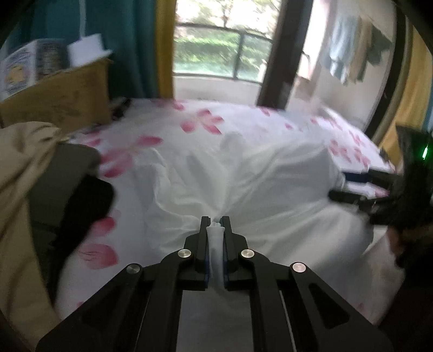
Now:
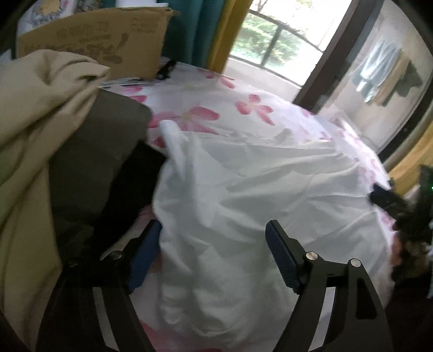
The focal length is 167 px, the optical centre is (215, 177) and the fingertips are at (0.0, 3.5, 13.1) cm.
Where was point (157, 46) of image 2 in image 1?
[102, 95]
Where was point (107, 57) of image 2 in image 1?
[68, 113]
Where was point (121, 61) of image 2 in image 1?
[79, 113]
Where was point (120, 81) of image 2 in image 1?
[83, 130]
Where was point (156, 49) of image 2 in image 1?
[103, 97]
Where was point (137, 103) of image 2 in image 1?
[86, 148]
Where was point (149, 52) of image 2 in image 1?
[98, 101]
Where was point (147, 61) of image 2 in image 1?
[99, 108]
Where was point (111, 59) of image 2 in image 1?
[72, 114]
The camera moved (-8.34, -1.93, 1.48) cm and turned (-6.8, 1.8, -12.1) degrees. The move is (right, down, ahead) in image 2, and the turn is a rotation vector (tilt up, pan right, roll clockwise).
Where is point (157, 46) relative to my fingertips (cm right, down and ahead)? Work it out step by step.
Match in image 1: (102, 95)
Lens distortion: too large to triangulate
Estimated depth: about 17.9 cm
Right of the camera: about -8.5 cm
Down from the camera: about -19.2 cm
Offset = (right, down, depth) - fingertips = (-8.5, -19.2, 17.9) - (0.0, 3.5, 13.1) = (-8.5, -22.7, 4.8) cm
Between the fingers? no
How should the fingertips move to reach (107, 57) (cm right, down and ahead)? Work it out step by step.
Match in image 1: (68, 113)
Lens distortion: too large to triangulate
Estimated depth: about 15.4 cm
Right of the camera: about -15.5 cm
Down from the camera: about -17.3 cm
Offset = (right, down, depth) - fingertips = (-15.5, -17.3, 15.4) - (0.0, 3.5, 13.1) = (-15.5, -20.8, 2.3) cm
Between the fingers? no
